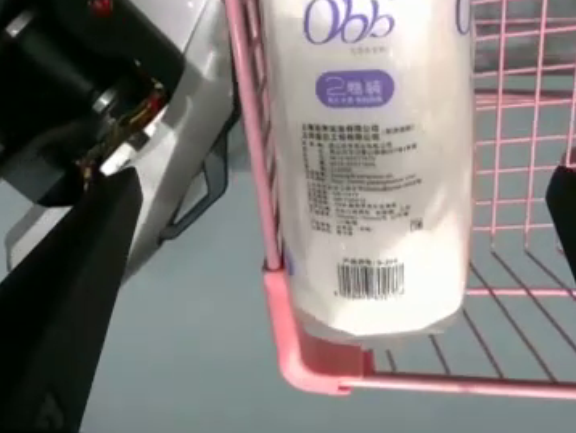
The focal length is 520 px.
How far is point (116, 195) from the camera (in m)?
0.129
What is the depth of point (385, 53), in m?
0.156
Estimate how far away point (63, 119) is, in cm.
75.9
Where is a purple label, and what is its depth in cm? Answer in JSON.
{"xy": [356, 89], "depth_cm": 16.2}
